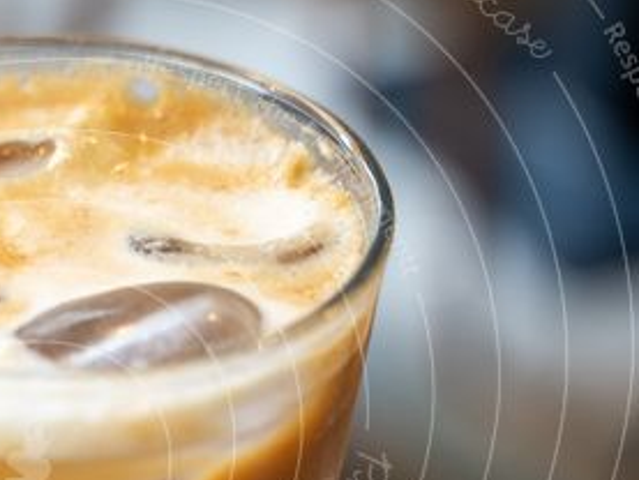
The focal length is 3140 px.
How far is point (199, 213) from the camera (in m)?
0.432
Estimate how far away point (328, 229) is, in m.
0.423
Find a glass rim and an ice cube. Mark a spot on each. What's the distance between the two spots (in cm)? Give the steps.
Glass rim: at (56, 54), depth ≈ 45.6 cm
Ice cube: at (144, 326), depth ≈ 39.5 cm
Offset in the image plane ≈ 4.5 cm
Depth offset = 45.6 − 39.5 = 6.1 cm
Total distance = √(offset in the image plane² + depth offset²) = √(4.5² + 6.1²) = 7.6 cm
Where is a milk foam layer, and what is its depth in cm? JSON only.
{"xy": [38, 245], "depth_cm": 42.4}
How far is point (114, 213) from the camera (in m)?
0.431
